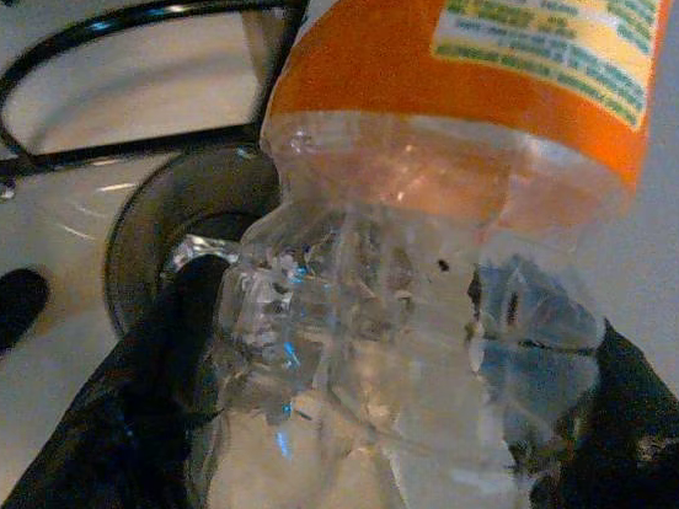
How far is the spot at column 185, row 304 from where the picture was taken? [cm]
7.4 centimetres
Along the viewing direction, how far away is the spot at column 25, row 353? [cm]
62.7 centimetres
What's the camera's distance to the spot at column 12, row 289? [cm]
61.1 centimetres
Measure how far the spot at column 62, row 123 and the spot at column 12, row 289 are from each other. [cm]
21.8 centimetres
